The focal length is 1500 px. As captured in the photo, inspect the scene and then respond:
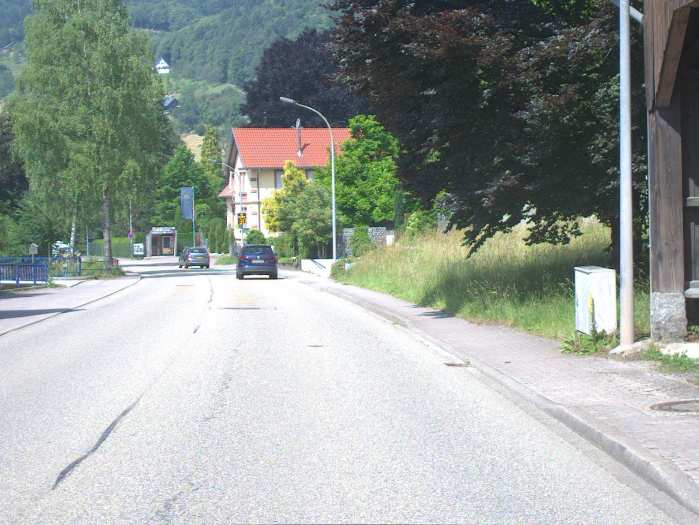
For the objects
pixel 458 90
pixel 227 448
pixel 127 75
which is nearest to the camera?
pixel 227 448

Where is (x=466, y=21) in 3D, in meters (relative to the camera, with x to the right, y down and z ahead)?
(1.78, -3.63, 22.69)

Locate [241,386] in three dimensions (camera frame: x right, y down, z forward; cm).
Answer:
(-111, 126, 1541)

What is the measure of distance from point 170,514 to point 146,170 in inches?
2720

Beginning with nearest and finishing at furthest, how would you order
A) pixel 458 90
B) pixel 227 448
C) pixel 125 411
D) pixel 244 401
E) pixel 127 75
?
pixel 227 448, pixel 125 411, pixel 244 401, pixel 458 90, pixel 127 75

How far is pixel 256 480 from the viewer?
31.1ft

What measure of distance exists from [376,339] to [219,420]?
10710 mm

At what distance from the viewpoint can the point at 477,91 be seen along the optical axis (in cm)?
2366

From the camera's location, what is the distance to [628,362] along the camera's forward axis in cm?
1669

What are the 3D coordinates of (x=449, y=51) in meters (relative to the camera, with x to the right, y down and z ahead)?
(1.58, -3.32, 23.72)

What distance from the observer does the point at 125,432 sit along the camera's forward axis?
38.0 feet

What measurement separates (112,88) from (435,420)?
6457 cm

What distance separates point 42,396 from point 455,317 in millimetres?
13060

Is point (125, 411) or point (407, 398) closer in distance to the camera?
point (125, 411)

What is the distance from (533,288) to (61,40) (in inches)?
2097

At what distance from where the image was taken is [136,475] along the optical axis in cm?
957

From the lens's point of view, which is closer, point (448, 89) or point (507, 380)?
point (507, 380)

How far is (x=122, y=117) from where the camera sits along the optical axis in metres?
75.3

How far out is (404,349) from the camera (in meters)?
20.9

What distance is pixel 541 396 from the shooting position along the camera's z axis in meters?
14.5

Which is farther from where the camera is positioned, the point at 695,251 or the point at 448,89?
the point at 448,89

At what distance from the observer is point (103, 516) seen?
8117 millimetres

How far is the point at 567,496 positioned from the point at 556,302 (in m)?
16.1
